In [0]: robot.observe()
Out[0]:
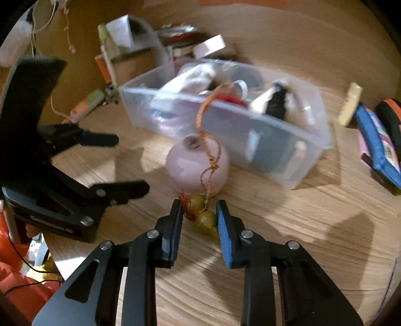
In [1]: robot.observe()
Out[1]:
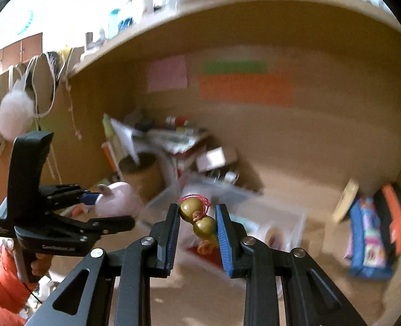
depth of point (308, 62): 217 mm
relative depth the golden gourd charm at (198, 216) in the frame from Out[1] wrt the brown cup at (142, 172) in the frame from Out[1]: -216 mm
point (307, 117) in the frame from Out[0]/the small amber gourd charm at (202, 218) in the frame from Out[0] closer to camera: the small amber gourd charm at (202, 218) in the frame from Out[0]
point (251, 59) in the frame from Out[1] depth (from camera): 275 mm
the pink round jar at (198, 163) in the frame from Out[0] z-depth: 127 mm
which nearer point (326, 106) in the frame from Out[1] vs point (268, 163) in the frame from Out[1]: point (326, 106) in the frame from Out[1]
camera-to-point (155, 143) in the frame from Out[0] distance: 208 mm
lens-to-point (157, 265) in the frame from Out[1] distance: 64 mm
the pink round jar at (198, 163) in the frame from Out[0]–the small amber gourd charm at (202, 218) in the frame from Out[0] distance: 44 mm
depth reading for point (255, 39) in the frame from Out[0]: 237 mm
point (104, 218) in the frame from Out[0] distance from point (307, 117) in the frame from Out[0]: 255 mm
